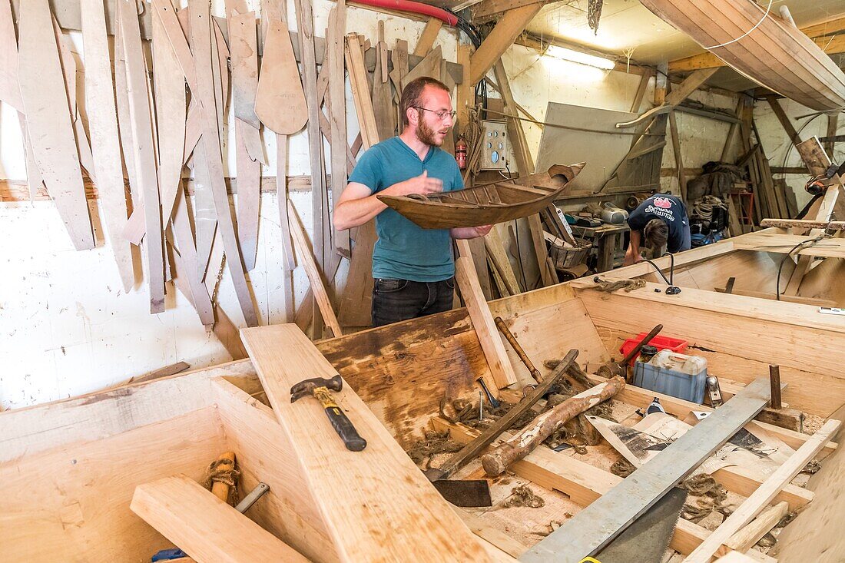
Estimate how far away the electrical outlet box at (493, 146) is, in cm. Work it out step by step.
Opposite edges: (498, 121), (495, 170)
True size across the view ≈ 37.6 cm
Size in pixels = √((498 - 495)² + (170 - 121)²) = 49 px
Focal length ≈ 520 px
Depth = focal length × true size / size in pixels = 520 × 37.6 / 49 = 399.0 cm
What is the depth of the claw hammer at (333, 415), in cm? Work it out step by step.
Opposite edges: (321, 377), (350, 451)
True size across the view ≈ 17.5 cm
Size in pixels = √((350 - 321)² + (451 - 377)²) = 79 px
Depth = focal length × true size / size in pixels = 520 × 17.5 / 79 = 115.2 cm
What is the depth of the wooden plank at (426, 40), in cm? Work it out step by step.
Opposite edges: (437, 19), (419, 56)
True size across the view ≈ 27.7 cm
Size in pixels = √((437 - 419)² + (56 - 19)²) = 41 px
Depth = focal length × true size / size in pixels = 520 × 27.7 / 41 = 351.3 cm
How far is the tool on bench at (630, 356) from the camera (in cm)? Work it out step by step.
Opposite edges: (597, 374), (662, 326)
True size across the view ≈ 33.0 cm
Size in pixels = √((662 - 597)² + (374 - 326)²) = 81 px
Depth = focal length × true size / size in pixels = 520 × 33.0 / 81 = 211.9 cm
